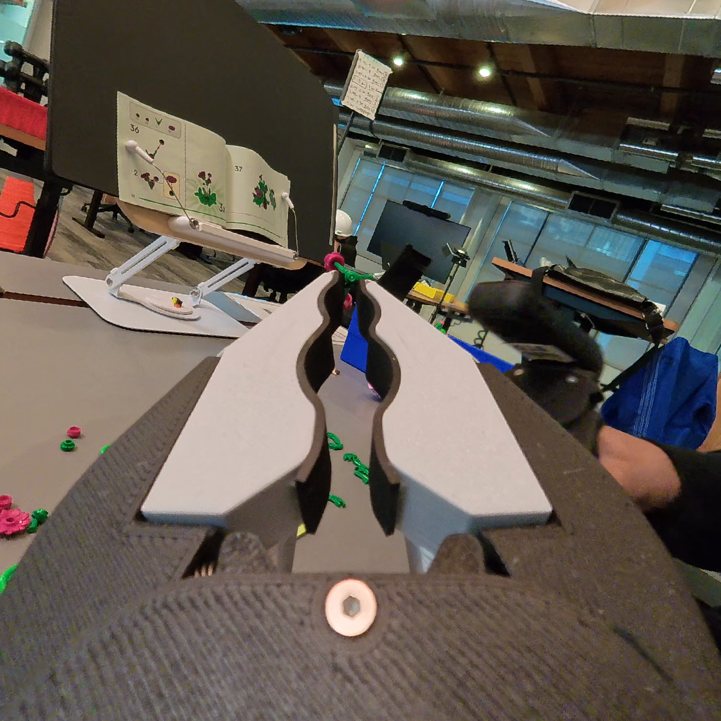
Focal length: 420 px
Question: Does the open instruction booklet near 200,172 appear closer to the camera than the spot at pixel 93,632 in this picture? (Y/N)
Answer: N

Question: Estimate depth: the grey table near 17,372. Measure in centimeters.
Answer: 31.7 centimeters

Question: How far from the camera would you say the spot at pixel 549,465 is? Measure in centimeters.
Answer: 7.4 centimeters

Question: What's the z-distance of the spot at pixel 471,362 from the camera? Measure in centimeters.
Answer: 9.6 centimeters

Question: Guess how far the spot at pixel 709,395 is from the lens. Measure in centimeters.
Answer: 208.4 centimeters

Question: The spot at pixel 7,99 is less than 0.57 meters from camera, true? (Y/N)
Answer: N

